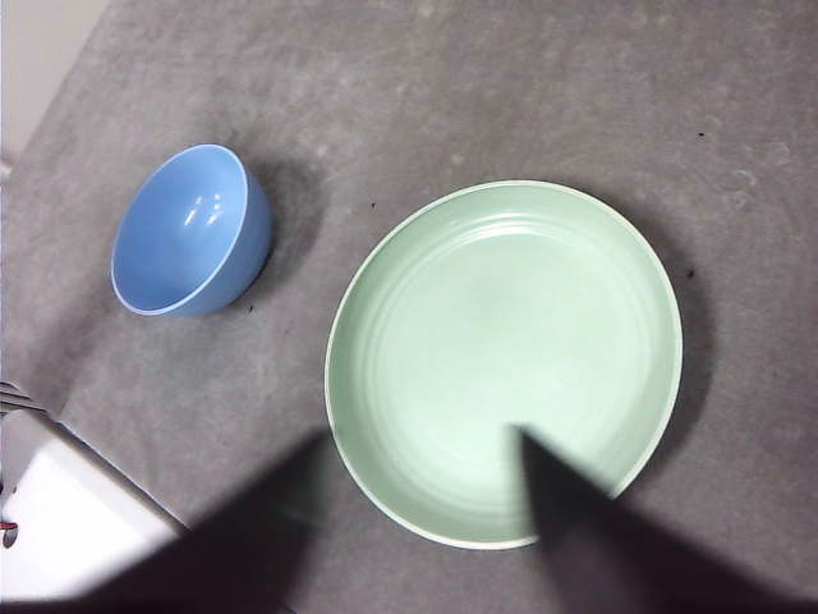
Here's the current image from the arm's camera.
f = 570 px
- left or right from the jaws to the blue bowl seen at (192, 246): left
- the green plate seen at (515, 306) side-to-side offset from the fingertips: right by 5.5 cm
- the green plate approach depth from the fingertips: 20.5 cm
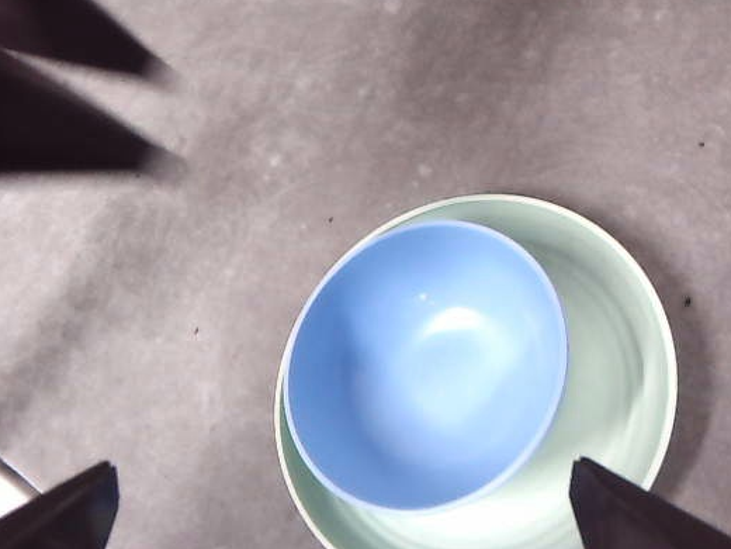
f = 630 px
- left or right from the jaws to the blue bowl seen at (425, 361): right
- the blue bowl approach depth from the fingertips: 20.9 cm
